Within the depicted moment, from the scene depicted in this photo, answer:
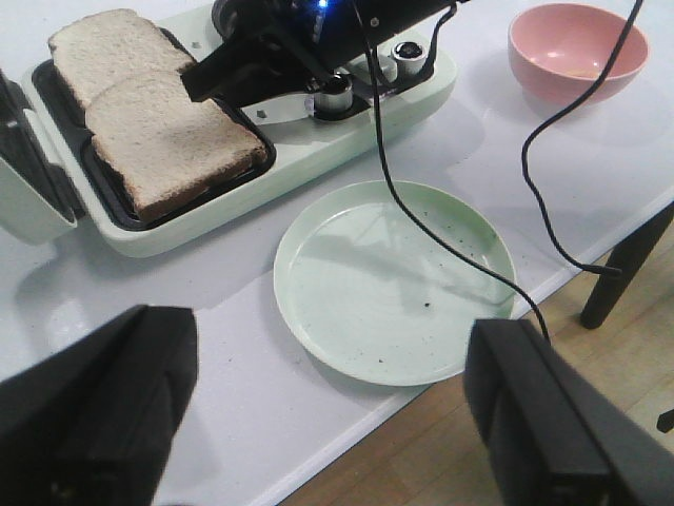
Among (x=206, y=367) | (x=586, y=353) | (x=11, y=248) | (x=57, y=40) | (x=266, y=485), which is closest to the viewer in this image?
(x=266, y=485)

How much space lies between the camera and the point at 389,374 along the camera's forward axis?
0.360 m

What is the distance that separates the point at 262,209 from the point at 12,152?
202 millimetres

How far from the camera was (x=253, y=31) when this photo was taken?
330 mm

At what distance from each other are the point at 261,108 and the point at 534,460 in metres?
0.418

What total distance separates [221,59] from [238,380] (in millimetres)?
221

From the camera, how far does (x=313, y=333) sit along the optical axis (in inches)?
15.02

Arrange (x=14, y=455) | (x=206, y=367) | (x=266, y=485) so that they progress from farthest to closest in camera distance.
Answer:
(x=206, y=367) > (x=266, y=485) > (x=14, y=455)

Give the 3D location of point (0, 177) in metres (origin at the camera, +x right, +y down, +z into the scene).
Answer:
(-0.182, -0.028, 0.280)

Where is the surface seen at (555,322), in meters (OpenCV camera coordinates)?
(0.527, 0.224, 1.260)

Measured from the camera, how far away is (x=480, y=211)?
1.508 ft

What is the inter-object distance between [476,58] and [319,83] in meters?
0.278

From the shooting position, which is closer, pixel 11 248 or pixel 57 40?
pixel 11 248

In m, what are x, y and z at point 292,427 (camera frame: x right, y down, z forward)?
(-0.031, 0.133, 0.348)

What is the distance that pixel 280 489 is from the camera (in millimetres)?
328

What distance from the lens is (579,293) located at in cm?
130.9

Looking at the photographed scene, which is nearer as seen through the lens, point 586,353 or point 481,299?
point 481,299

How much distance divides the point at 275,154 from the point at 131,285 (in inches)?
6.14

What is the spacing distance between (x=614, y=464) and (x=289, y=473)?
0.299m

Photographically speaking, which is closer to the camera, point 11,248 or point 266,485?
point 266,485

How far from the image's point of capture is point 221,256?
0.431 m

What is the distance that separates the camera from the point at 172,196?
378 mm

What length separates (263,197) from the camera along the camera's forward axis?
425mm
